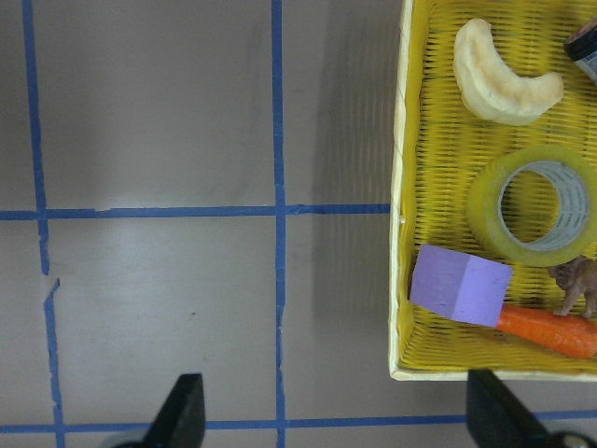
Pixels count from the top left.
- Which way is the tape seen at (571, 175), left or right of the gripper jaws?
- The tape seen at (571, 175) lies to the gripper's right.
- For alignment with the tape seen at (571, 175), how much vertical motion in the tool frame does the gripper need? A rough figure will do.
- The up/down move of the end effector in its own frame that lines it up with the tape seen at (571, 175) is 79 mm up.
- How far forward along the tool axis does the tape seen at (571, 175) sit relative to the gripper's fingertips? A rough figure will do.
- Depth-wise, along the approach, the tape seen at (571, 175) lies in front of the fingers by 246 mm.
